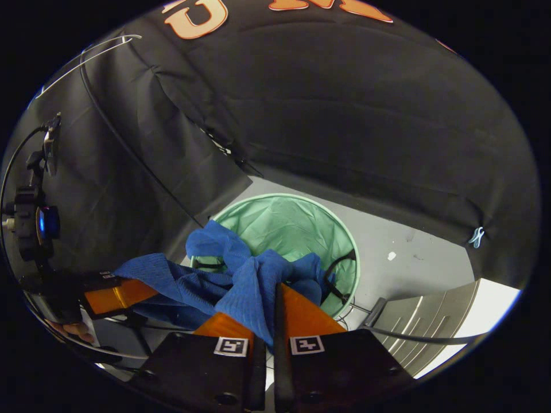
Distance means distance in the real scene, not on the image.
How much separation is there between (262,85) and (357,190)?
599 millimetres

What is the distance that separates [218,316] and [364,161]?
26.66 inches

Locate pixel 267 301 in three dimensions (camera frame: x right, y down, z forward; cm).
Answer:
(-0.5, 7.5, 11.2)

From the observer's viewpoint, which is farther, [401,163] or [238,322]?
[401,163]

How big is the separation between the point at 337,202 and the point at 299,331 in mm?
820

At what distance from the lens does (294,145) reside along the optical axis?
2.291ft

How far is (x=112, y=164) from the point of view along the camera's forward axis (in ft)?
1.834

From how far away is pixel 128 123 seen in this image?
55.1 centimetres

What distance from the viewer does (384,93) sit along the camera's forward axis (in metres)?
0.358

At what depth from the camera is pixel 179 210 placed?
87.7 cm

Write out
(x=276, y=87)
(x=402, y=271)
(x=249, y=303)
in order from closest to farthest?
(x=249, y=303)
(x=276, y=87)
(x=402, y=271)

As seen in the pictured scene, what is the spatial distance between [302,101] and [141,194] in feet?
2.746

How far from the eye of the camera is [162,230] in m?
0.865

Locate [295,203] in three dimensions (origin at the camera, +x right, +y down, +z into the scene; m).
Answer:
(0.046, -0.008, 0.424)

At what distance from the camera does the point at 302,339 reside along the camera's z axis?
0.066m

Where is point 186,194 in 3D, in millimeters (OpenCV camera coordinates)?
(-442, -72, 836)

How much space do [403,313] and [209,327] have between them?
0.561 m

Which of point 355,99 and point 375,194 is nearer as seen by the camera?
point 355,99

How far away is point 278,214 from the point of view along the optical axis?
461mm

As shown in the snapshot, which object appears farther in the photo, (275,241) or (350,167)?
(350,167)

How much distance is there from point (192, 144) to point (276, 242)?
66.1cm

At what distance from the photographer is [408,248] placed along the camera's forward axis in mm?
663

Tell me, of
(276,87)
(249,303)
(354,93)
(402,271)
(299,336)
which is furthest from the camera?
(402,271)
